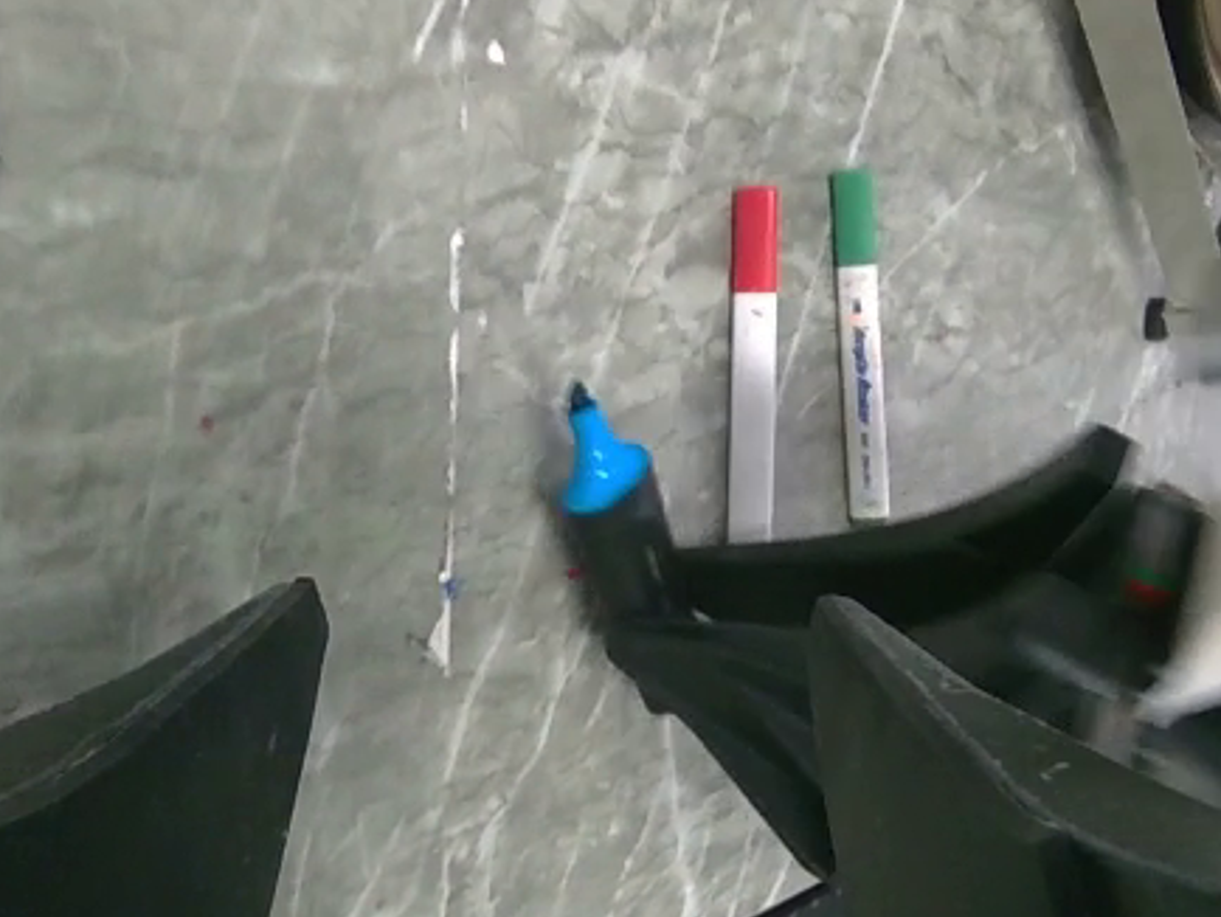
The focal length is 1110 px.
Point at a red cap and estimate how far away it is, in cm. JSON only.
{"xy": [755, 203], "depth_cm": 31.7}
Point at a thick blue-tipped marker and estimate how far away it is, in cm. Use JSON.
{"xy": [617, 518], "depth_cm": 26.2}
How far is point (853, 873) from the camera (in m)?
0.119
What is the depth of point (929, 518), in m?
0.255
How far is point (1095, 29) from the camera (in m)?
0.439
